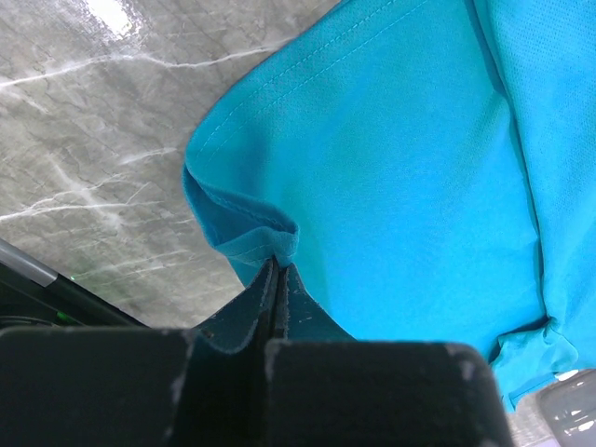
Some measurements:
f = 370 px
Between the point at <209, 330> and the point at <400, 75>, the lens is nearest to the point at <209, 330>.
Between the point at <226, 74> and the point at <207, 209>, the lens is nearest to the point at <226, 74>.
Between the point at <162, 237> and the point at <277, 57>, the lens is nearest to the point at <277, 57>.
From the viewpoint of this photo, the point at <111, 189> is 18.3cm away.
A string stretched from the point at <209, 330> to the point at <277, 57> would measure 12.8cm.
